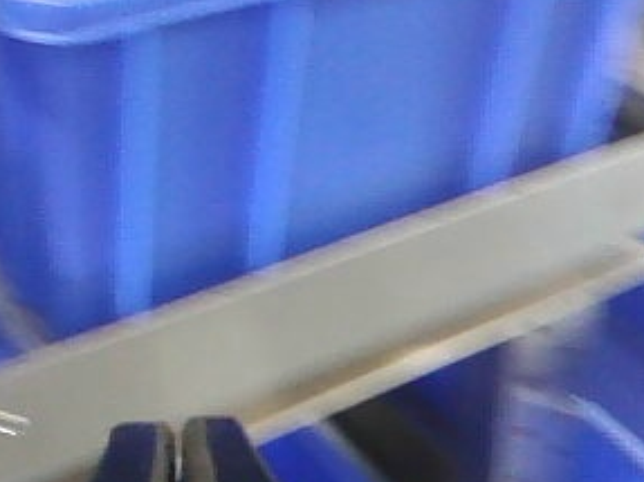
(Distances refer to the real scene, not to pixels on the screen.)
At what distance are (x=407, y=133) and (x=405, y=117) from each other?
0.010 meters

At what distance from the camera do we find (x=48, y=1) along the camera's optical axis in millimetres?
375

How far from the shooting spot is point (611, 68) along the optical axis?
605 millimetres

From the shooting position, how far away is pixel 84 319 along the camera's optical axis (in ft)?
1.559

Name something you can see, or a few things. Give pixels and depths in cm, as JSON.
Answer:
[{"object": "blue crate", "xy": [306, 59], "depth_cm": 46.7}, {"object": "rail", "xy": [12, 442], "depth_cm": 45.4}]

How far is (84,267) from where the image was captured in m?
0.461

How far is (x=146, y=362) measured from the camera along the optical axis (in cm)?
48.0

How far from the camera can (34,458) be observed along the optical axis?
0.464 meters

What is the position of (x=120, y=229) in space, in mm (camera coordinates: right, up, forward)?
(-83, 5, 453)

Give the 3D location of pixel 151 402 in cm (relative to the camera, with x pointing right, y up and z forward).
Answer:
(-7.4, -7.1, 48.2)

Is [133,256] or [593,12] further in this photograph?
[593,12]

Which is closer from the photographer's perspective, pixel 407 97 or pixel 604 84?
pixel 407 97

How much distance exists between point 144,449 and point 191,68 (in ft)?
1.117

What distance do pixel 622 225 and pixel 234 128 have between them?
0.958 feet

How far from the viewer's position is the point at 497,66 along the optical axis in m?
0.542

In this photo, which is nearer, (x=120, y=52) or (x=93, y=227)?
(x=120, y=52)

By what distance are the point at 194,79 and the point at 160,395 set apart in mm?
143

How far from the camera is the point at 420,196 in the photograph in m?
0.570
